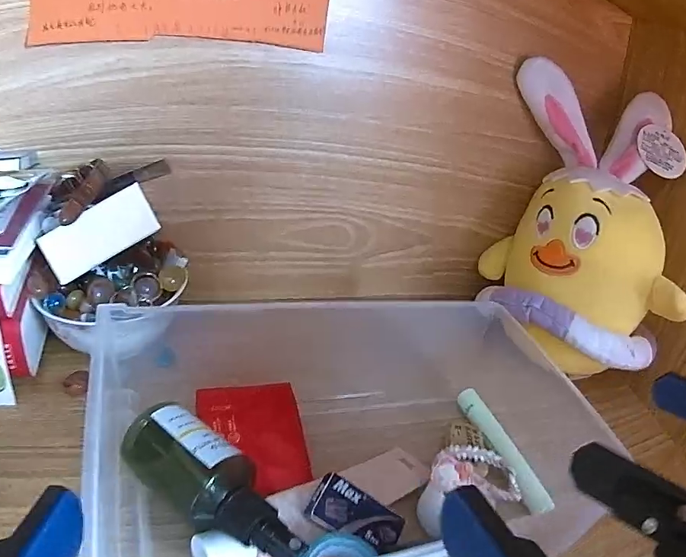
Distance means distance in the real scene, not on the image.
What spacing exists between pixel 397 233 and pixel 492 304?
0.427ft

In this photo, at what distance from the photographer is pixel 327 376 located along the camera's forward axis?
0.289 m

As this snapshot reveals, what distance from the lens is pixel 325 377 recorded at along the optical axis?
28.9 cm

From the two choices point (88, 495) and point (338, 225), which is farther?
point (338, 225)

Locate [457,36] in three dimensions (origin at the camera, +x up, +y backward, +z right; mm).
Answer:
(202, -345, 101)

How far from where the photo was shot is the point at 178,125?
1.024 ft

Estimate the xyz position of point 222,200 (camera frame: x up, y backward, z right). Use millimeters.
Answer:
(62, -350, -90)

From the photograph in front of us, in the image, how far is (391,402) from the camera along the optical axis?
31.1cm

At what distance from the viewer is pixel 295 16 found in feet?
0.988

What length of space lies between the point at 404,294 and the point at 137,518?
1.065 feet

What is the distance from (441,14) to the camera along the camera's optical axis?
0.332 meters

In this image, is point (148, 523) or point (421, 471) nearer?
point (148, 523)

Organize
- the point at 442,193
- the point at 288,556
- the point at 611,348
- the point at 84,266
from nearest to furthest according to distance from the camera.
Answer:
the point at 288,556
the point at 84,266
the point at 611,348
the point at 442,193

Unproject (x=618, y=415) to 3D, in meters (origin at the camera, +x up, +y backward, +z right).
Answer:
(-0.109, -0.361, 0.257)

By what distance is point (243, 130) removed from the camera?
331 mm

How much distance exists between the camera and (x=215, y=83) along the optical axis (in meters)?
0.307

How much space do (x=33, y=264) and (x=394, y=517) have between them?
26.8cm

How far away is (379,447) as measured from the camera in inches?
10.73

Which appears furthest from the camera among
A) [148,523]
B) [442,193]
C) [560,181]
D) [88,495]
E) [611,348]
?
[442,193]

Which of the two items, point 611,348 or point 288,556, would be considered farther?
point 611,348

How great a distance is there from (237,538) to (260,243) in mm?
254

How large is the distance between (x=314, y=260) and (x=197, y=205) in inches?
4.38

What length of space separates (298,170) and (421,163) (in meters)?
0.108
